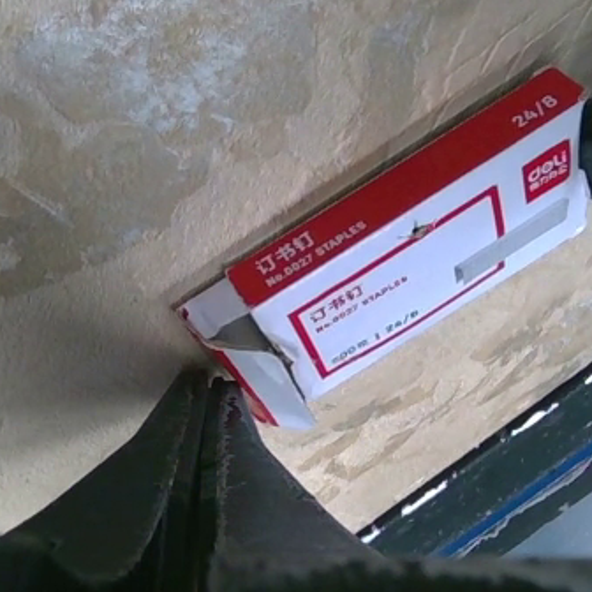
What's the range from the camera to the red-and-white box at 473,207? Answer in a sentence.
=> In camera coordinates, the red-and-white box at 473,207 has a depth of 5.2 inches.
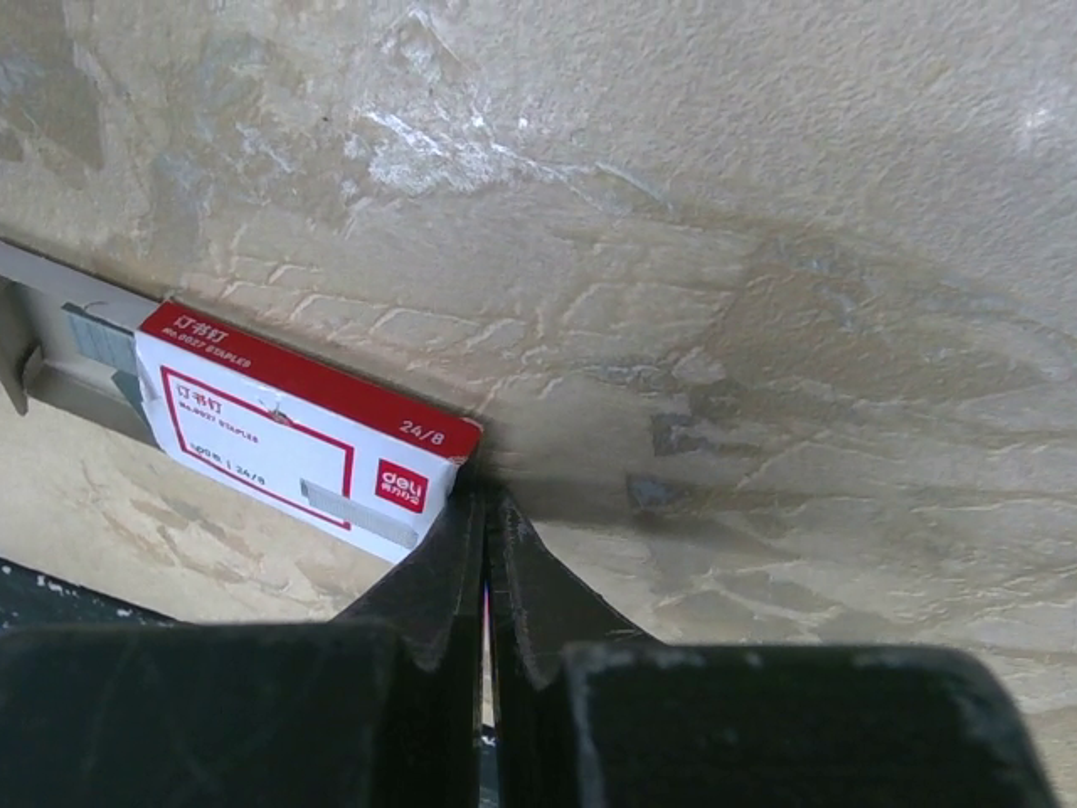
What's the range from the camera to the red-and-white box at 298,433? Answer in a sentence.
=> In camera coordinates, the red-and-white box at 298,433 has a depth of 5.4 inches.
